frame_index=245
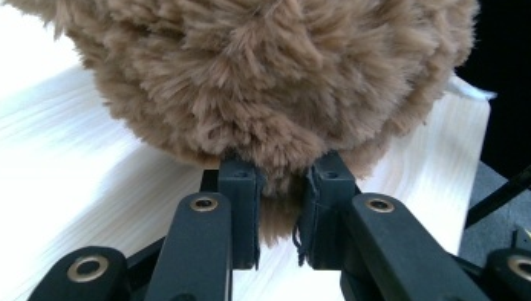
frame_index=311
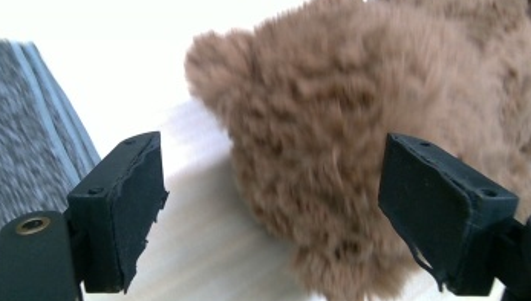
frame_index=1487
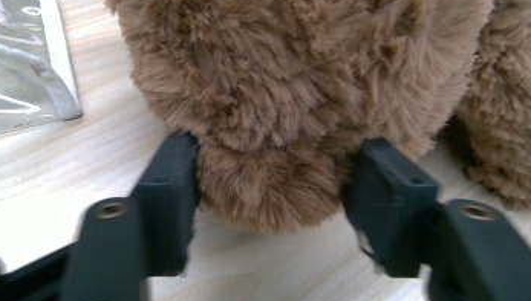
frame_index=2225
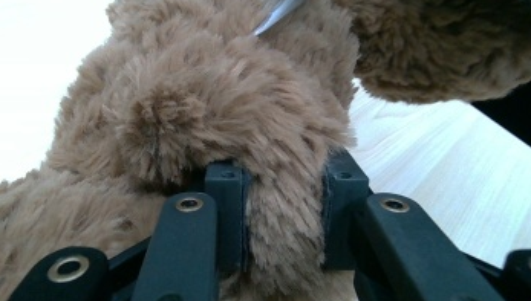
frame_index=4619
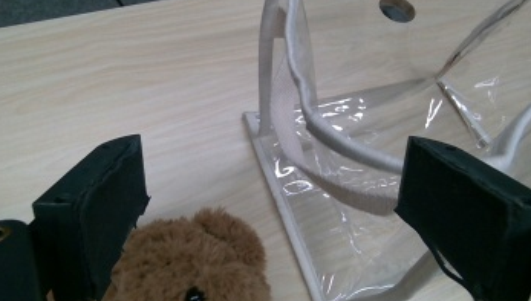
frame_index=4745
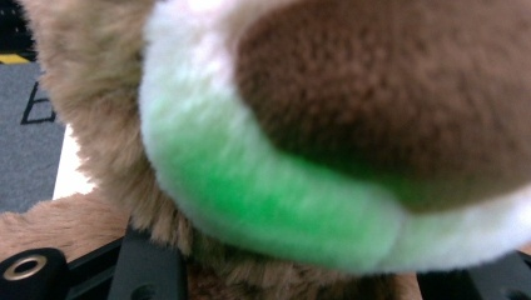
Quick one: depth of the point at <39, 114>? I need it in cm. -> 99.6
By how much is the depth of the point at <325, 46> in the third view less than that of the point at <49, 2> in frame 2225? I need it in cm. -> 21.9
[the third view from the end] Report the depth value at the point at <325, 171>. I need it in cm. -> 8.6
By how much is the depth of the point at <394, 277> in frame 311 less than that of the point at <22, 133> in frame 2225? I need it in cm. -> 6.4
